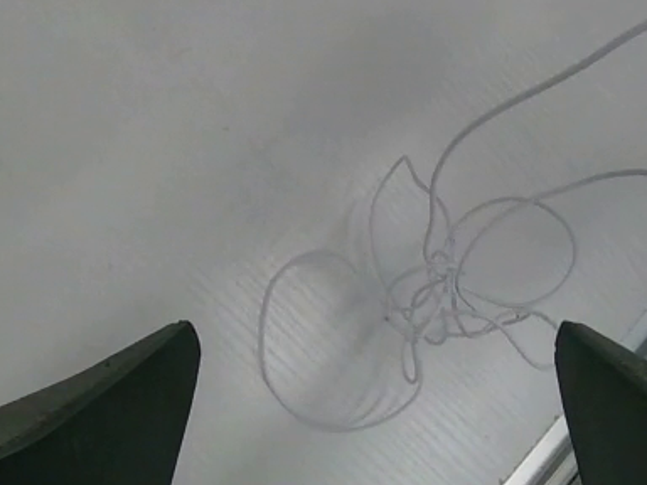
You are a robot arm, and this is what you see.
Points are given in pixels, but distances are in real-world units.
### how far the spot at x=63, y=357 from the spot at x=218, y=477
About 8.7 cm

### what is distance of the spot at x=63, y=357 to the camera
About 29.8 cm

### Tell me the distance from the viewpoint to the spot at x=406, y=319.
About 32.9 cm

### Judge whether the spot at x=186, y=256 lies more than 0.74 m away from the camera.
No

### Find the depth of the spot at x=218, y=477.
About 30.0 cm

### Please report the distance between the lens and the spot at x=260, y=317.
About 31.6 cm

